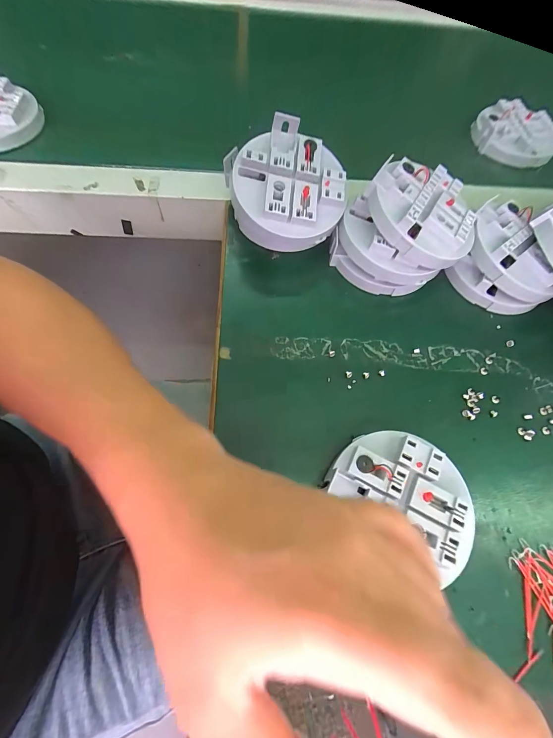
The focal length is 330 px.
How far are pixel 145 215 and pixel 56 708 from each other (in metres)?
0.458

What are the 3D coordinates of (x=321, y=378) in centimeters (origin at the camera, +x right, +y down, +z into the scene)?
(3.8, 0.8, 27.7)

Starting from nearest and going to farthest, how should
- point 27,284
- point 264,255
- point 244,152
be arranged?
point 27,284 < point 244,152 < point 264,255

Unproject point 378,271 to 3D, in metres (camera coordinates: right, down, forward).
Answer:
(0.092, -0.088, 0.296)

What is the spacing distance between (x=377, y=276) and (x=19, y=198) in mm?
374

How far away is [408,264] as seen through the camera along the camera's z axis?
285 millimetres

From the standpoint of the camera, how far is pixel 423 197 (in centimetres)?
27.5

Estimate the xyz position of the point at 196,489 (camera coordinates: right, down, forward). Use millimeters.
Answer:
(-33, 49, 134)

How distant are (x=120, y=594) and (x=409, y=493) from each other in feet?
0.920

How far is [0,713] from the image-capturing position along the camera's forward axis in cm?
21.9

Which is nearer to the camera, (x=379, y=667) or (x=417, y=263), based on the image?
(x=379, y=667)

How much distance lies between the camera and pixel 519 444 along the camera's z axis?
0.266 m

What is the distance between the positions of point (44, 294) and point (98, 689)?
328mm

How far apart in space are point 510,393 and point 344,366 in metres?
0.144

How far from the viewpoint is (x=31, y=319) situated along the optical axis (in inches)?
7.96

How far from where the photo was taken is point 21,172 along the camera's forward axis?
33.6cm

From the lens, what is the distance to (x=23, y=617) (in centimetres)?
24.8

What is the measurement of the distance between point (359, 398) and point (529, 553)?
0.527 feet

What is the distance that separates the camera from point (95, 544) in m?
0.324

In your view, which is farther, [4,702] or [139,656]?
[139,656]

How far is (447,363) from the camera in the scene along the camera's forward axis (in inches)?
11.36

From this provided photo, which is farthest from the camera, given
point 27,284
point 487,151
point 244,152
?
point 487,151
